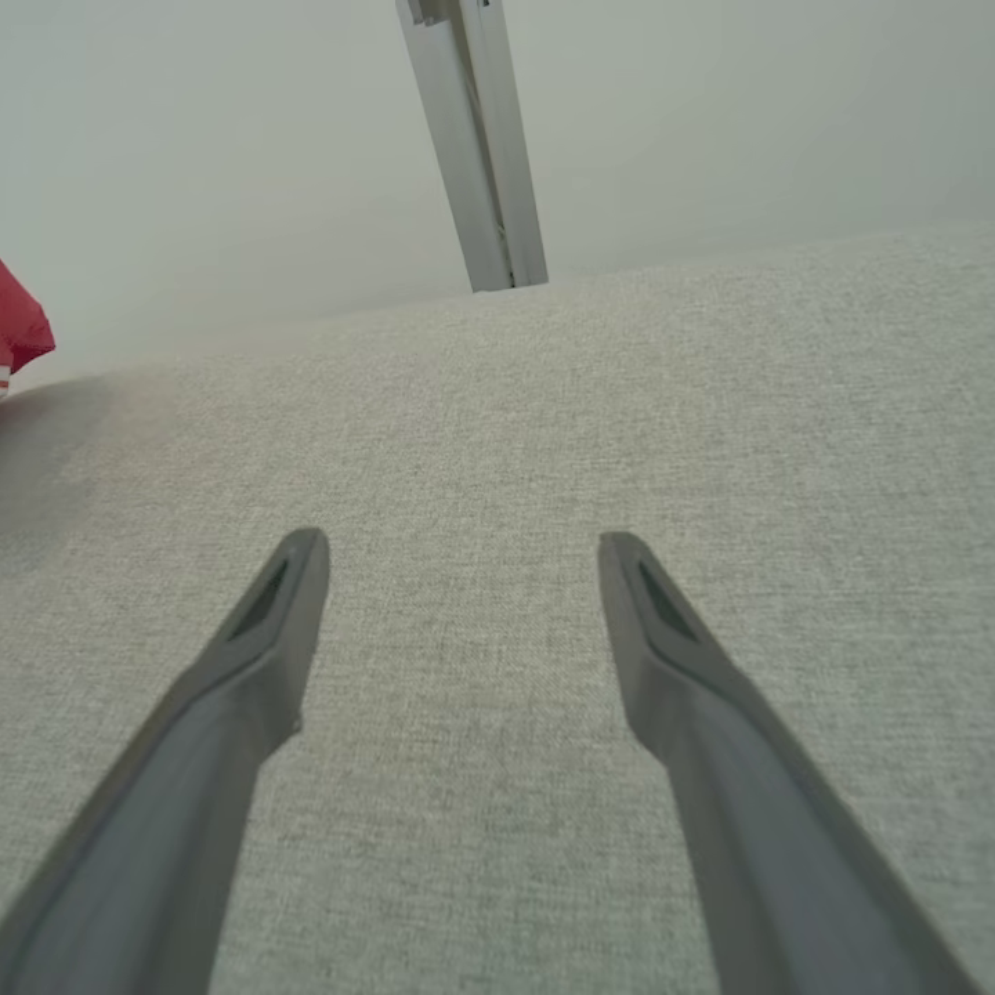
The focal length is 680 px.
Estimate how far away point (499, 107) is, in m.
0.559
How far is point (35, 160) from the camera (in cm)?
66.0
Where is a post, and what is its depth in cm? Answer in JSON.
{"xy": [476, 138], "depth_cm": 58.1}
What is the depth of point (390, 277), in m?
0.670
